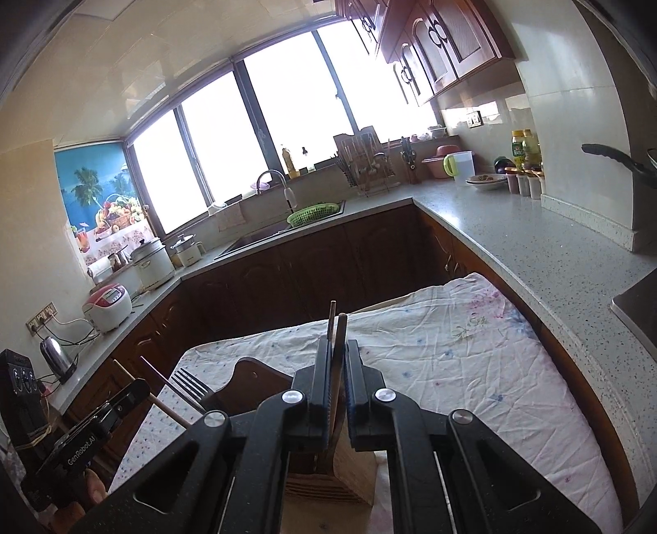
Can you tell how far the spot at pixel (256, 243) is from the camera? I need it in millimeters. 1336 millimeters from the camera.
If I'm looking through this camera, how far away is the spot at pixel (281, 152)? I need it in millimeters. The camera is 1703 millimeters from the spot at pixel (281, 152).
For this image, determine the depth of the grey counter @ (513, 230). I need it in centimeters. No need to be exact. It's 49 centimeters away.
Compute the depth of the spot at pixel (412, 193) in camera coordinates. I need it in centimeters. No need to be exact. I'd say 117 centimeters.
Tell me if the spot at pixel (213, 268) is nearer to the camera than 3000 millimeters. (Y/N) Y
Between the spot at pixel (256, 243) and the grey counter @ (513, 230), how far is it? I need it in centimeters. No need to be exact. Somewhere around 121 centimeters.
